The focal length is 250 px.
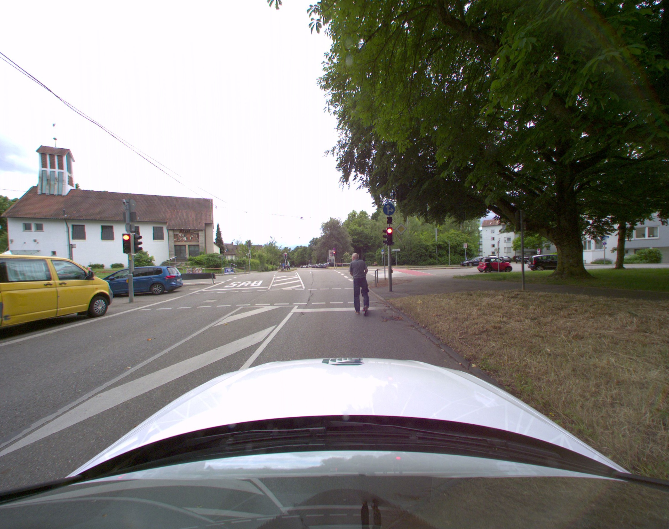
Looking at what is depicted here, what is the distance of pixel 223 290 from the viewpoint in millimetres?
14488

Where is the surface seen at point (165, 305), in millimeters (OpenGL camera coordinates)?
(-6911, -1679, -9935)

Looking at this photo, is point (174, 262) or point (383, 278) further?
point (174, 262)

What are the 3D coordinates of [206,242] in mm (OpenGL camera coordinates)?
(-24041, 3730, -45212)

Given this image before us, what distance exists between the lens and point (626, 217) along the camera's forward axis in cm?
1320

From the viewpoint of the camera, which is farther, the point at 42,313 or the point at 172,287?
the point at 172,287

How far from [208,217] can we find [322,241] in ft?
72.0

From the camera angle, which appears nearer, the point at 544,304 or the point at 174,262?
the point at 544,304

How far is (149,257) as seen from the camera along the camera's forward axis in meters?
30.8

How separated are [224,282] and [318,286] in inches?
384

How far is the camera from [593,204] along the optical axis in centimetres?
1343

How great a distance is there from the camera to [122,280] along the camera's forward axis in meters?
13.5

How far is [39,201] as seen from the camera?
1488 inches

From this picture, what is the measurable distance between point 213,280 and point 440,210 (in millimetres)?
19521

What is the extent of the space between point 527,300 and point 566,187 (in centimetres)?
902

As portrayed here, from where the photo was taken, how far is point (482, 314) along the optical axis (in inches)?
216

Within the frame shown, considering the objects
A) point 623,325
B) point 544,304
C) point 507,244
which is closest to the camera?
point 623,325

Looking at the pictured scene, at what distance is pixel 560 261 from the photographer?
12042 mm

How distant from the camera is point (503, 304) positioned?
6.15 meters

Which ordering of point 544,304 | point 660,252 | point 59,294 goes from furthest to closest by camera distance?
point 660,252
point 59,294
point 544,304

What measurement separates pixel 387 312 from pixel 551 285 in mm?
7938

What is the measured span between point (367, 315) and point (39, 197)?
5727 cm

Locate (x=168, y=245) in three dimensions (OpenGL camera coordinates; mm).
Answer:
(-29224, 2981, -42768)
